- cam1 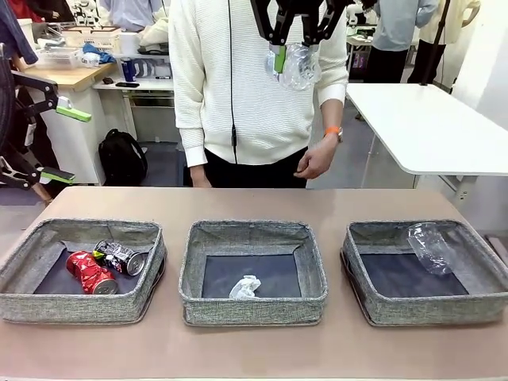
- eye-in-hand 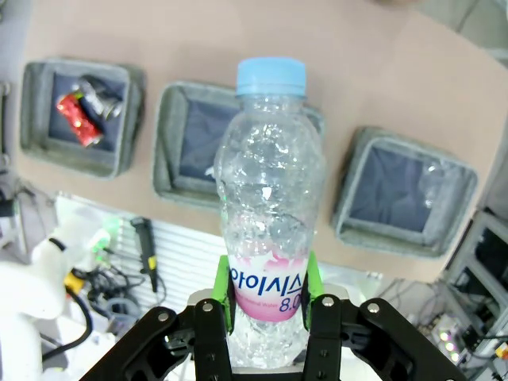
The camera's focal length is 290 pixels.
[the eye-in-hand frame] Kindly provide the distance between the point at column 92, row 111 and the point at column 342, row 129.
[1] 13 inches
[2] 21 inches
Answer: [2] 21 inches
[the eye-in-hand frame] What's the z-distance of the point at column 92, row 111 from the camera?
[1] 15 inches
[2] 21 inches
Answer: [2] 21 inches
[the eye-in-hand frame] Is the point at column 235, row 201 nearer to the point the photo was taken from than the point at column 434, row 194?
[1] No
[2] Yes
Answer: [2] Yes
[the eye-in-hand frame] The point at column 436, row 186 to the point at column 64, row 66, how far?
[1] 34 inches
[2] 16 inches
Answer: [1] 34 inches
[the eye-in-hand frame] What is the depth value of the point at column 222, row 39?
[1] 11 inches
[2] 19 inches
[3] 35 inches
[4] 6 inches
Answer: [2] 19 inches
